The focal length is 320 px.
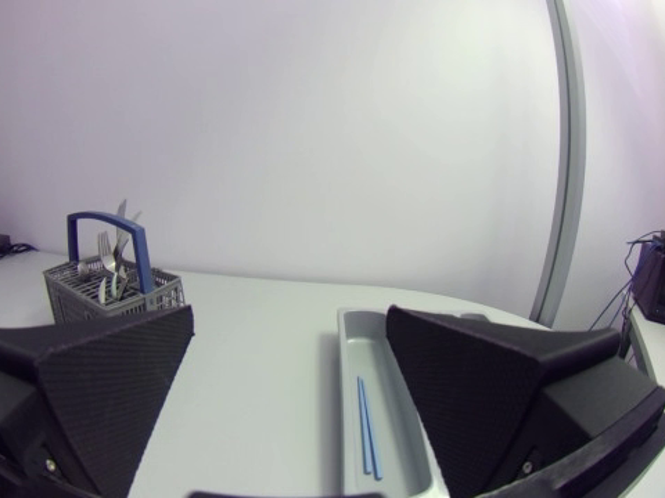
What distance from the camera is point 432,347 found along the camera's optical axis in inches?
3.07

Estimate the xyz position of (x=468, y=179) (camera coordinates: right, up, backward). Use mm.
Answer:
(368, 180, -771)

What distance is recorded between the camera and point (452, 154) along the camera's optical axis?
0.75 m

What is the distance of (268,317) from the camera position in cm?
59.3

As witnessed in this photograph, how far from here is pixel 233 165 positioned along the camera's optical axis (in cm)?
72.7

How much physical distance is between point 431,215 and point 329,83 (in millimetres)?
419

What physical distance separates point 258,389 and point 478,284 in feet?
2.33

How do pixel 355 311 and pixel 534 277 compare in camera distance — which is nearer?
pixel 355 311

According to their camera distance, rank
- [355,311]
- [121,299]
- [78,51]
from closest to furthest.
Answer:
[121,299] → [355,311] → [78,51]

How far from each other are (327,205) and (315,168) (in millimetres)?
97

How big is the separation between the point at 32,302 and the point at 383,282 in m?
0.87

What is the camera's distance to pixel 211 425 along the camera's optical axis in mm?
307

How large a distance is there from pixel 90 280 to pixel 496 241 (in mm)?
955

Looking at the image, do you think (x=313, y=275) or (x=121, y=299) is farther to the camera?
(x=313, y=275)

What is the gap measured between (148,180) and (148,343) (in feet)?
2.66

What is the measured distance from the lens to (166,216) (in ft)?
2.45

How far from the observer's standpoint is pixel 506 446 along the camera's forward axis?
47mm

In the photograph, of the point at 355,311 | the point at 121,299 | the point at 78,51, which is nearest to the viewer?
the point at 121,299

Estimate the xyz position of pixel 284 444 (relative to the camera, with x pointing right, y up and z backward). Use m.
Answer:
(-0.046, -0.219, -0.300)

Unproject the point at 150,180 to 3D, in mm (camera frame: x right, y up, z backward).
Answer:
(-478, 180, -719)

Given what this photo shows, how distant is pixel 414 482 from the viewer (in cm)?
25.3

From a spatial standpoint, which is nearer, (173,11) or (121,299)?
(121,299)

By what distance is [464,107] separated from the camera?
719mm
